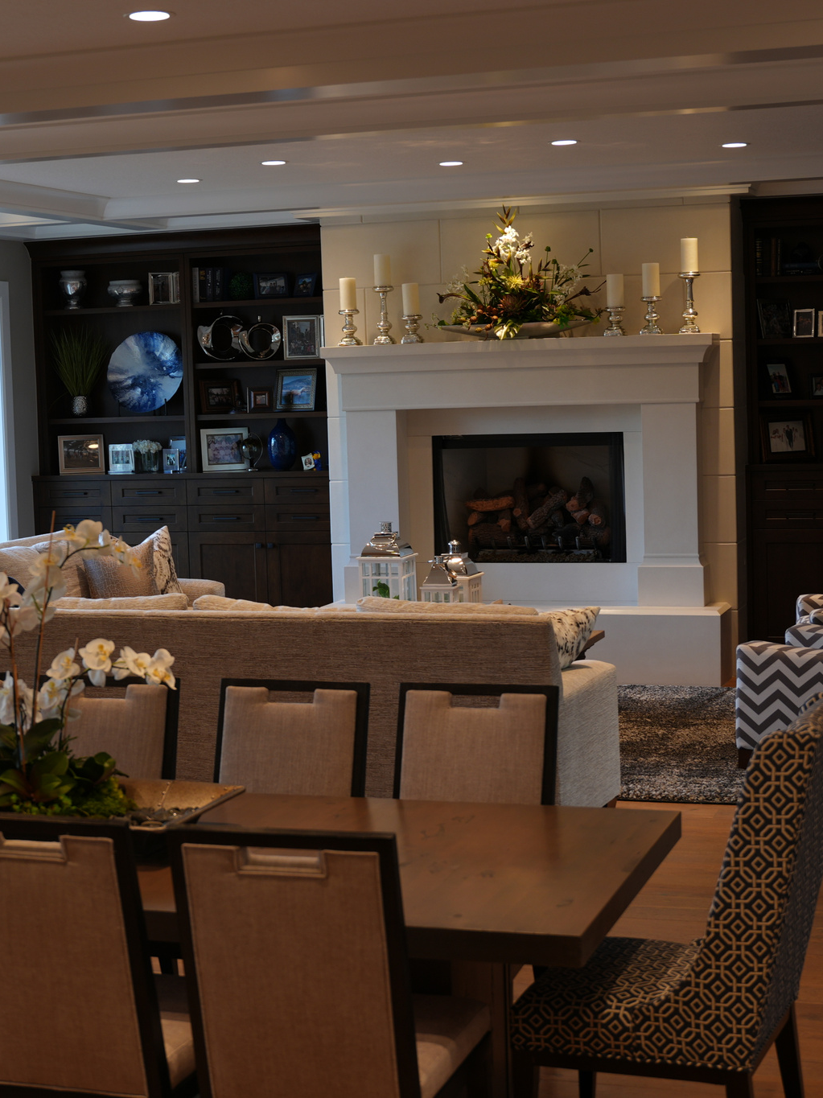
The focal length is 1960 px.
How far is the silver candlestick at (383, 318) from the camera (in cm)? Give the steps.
Edge pixels: (380, 284), (384, 345)
True size ≈ 36.3 cm
Size in pixels = sqrt((384 - 380)^2 + (345 - 284)^2) = 61 px
Depth = focal length * true size / size in pixels = 1960 * 36.3 / 61 = 1166.4 cm
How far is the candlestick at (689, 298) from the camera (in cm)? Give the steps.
Edge pixels: (689, 271), (689, 333)
True size ≈ 35.5 cm
Size in pixels = 333 - 271 = 62 px
Depth = focal length * true size / size in pixels = 1960 * 35.5 / 62 = 1122.3 cm
